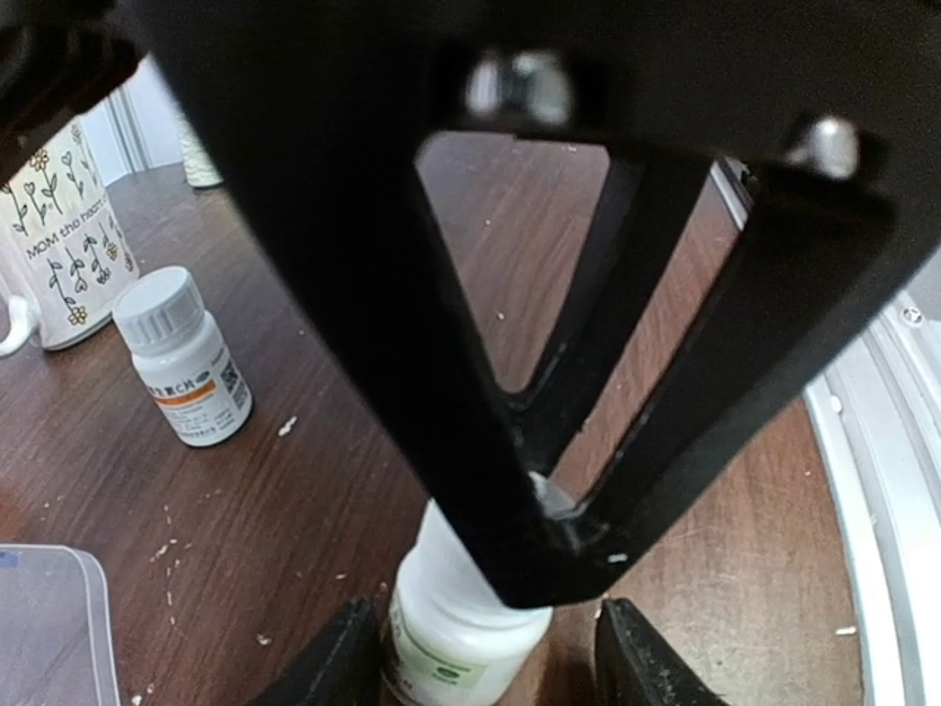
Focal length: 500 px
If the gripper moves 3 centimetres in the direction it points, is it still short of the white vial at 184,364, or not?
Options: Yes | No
Yes

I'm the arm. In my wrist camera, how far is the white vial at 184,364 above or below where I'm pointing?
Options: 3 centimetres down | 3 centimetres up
3 centimetres up

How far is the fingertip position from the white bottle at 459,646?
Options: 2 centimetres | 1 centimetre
2 centimetres

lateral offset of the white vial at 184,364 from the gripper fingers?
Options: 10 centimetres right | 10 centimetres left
10 centimetres left

